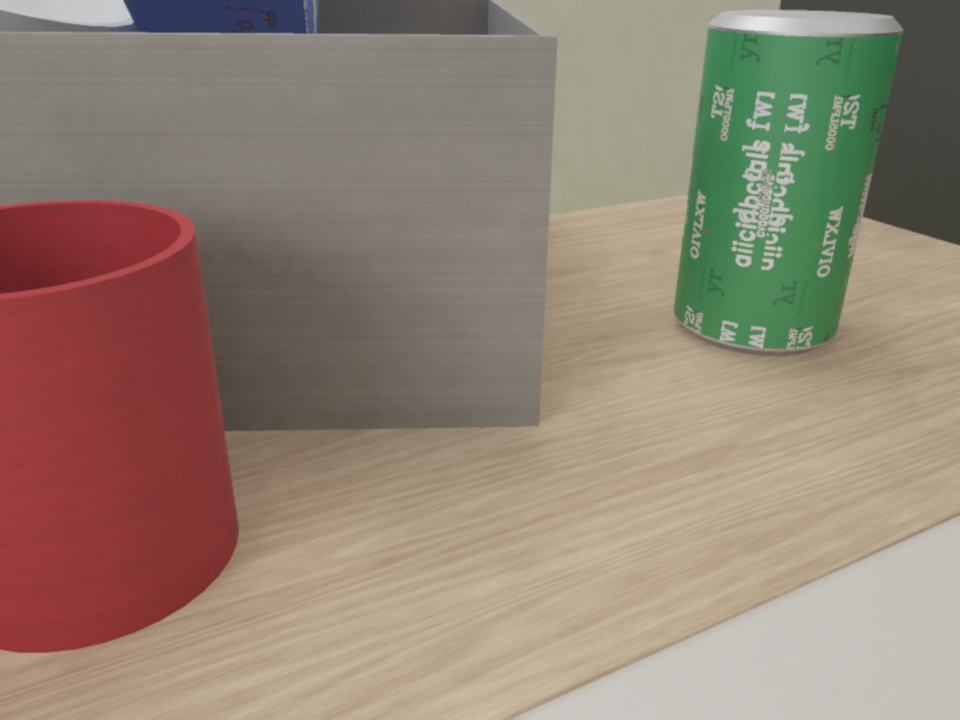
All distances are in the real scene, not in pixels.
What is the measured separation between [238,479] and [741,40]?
0.219m

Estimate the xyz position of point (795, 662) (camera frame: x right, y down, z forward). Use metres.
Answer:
(0.070, 0.067, 0.181)

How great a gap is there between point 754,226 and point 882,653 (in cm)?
16.1

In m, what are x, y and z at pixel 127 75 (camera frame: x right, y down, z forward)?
(-0.093, -0.075, 0.216)

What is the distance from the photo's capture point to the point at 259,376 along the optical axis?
257mm

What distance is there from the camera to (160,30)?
1.069 feet

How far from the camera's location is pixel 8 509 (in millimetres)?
163

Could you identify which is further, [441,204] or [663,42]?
[663,42]

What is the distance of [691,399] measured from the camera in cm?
28.7

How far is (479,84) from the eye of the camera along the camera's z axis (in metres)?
0.221

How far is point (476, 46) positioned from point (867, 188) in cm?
16.8

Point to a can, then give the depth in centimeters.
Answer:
(781, 174), 28.6 centimeters

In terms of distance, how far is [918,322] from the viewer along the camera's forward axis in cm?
35.2

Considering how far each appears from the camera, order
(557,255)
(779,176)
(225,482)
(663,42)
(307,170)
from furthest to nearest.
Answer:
(663,42), (557,255), (779,176), (307,170), (225,482)

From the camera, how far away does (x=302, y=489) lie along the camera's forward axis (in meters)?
0.236

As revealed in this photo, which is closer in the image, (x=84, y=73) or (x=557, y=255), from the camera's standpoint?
(x=84, y=73)

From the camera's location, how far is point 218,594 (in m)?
0.197

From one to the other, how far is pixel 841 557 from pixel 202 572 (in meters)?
0.161
